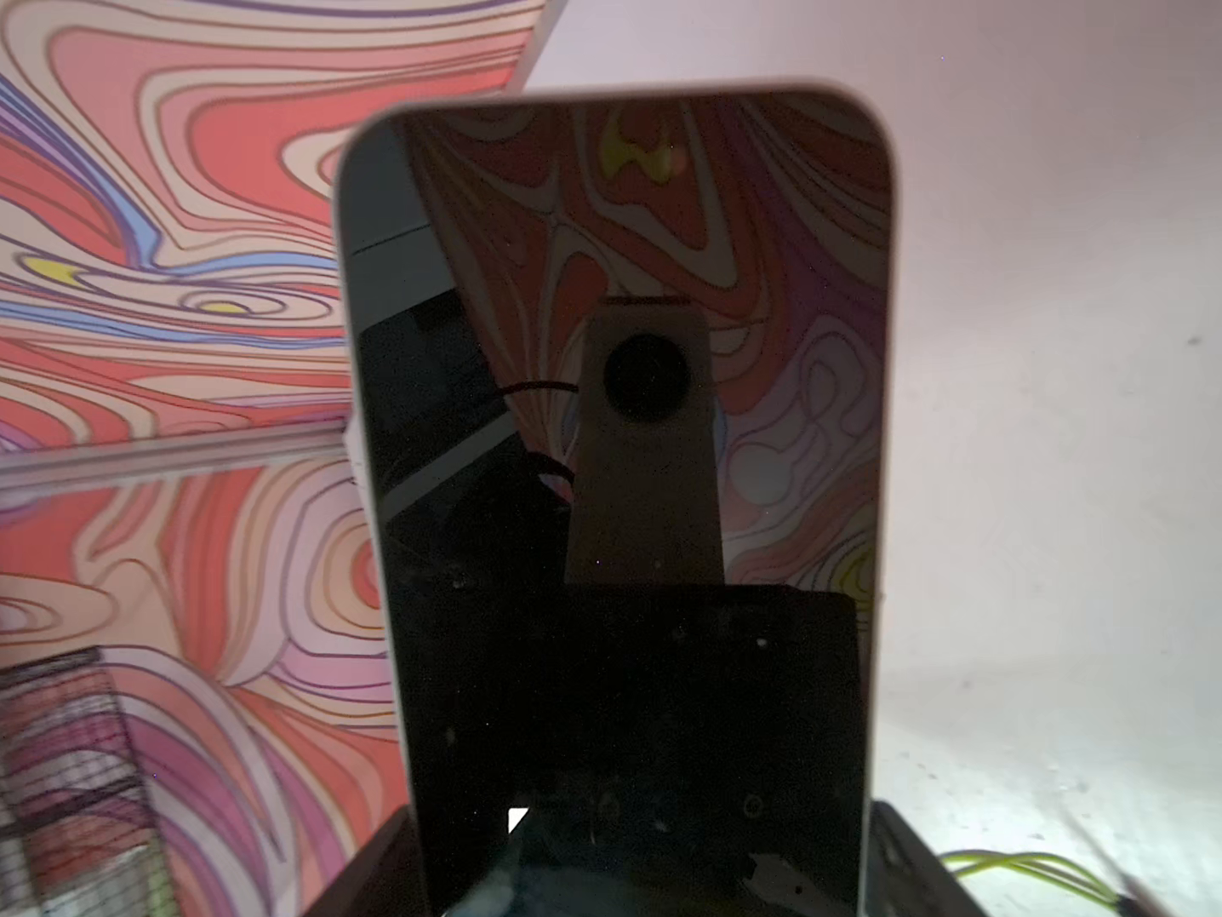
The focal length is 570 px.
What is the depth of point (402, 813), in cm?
8.9
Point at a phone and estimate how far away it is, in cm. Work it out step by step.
Position in the image: (618, 267)
Opposite edges: (377, 556), (876, 552)
Apparent size = √((876 − 377)² + (556 − 552)²) = 499 px
Real size ≈ 7.7 cm
Depth = focal length × real size / apparent size = 570 × 7.7 / 499 = 8.8 cm
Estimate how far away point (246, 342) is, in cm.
56.2
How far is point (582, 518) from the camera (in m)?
0.089
